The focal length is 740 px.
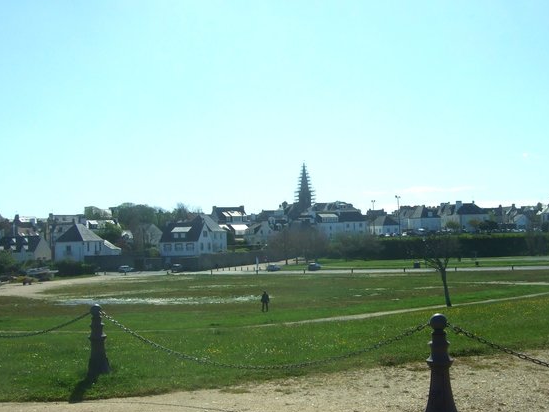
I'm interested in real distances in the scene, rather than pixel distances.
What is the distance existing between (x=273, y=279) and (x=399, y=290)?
88.1ft

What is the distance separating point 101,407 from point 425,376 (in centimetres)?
453

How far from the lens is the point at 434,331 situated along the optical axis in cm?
824

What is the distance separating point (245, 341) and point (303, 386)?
5.69 meters

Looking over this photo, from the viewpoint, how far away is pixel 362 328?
55.9 ft

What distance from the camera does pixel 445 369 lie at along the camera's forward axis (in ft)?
25.8

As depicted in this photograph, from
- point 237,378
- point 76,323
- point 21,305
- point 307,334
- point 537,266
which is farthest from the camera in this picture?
point 537,266

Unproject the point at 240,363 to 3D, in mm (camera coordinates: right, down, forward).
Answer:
(-575, 2675, 12450)

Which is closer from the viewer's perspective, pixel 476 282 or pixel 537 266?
pixel 476 282

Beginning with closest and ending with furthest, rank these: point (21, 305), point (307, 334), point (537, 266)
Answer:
1. point (307, 334)
2. point (21, 305)
3. point (537, 266)

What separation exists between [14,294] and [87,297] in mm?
12209

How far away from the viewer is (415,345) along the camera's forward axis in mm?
12905

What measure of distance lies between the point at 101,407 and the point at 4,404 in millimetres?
1534

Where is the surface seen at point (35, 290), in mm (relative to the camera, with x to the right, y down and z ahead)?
(-24533, 8731, 76766)

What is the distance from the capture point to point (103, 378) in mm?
11214

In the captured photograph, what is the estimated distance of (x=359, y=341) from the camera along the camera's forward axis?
14234 millimetres

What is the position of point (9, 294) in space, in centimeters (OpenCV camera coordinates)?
(-2460, 827, 6952)

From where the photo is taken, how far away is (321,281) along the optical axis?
68.0 m

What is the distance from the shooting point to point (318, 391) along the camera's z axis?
390 inches

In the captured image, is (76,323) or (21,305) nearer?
(76,323)

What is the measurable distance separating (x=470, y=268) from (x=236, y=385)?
68.3 meters

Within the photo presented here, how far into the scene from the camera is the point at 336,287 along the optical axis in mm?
57964

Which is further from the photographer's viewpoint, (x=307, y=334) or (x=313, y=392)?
(x=307, y=334)
